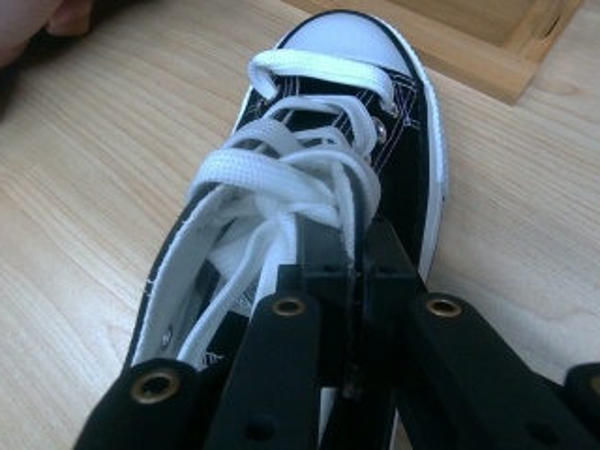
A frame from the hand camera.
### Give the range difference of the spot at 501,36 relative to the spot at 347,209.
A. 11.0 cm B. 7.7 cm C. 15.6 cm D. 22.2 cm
A.

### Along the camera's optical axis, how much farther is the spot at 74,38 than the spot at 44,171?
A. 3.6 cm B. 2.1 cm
A.

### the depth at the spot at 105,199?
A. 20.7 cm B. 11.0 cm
A.

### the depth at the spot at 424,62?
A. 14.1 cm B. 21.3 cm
B.

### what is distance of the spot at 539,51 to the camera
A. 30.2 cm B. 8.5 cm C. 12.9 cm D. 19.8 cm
D.

